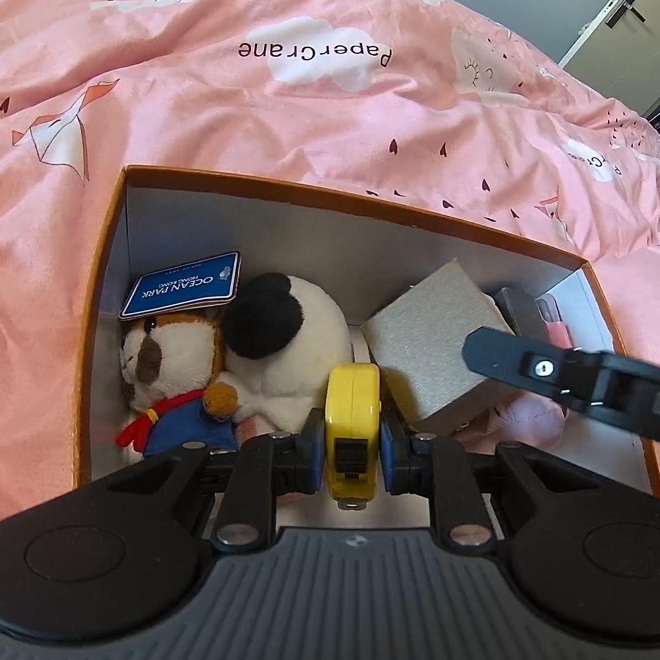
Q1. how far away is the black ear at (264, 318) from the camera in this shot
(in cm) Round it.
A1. approx. 16cm

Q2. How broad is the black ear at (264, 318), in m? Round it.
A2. approx. 0.04m

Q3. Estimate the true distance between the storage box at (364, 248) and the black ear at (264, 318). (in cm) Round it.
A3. approx. 7cm

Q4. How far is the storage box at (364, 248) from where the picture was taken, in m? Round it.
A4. approx. 0.21m

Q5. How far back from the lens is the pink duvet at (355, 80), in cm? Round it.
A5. approx. 38cm

